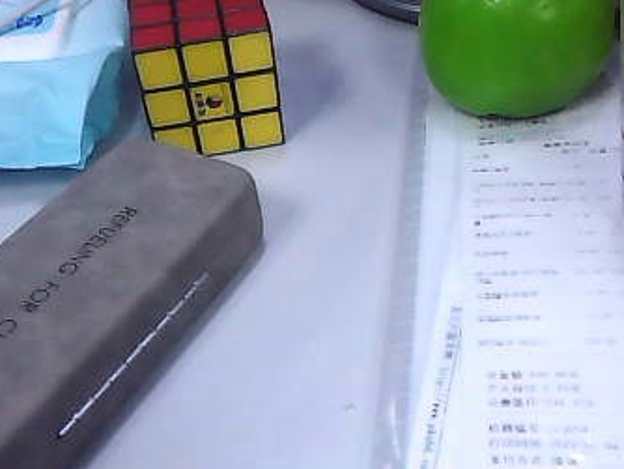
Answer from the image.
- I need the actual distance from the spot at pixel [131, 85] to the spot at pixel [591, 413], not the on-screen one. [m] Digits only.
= 0.266
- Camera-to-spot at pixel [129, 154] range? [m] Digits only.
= 0.325
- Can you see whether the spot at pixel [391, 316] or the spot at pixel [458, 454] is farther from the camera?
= spot at pixel [391, 316]
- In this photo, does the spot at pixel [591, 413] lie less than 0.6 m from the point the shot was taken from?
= Yes
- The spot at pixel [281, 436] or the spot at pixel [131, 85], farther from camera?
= spot at pixel [131, 85]
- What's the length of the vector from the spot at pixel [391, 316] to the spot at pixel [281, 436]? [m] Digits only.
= 0.058
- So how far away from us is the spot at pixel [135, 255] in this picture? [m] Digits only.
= 0.282
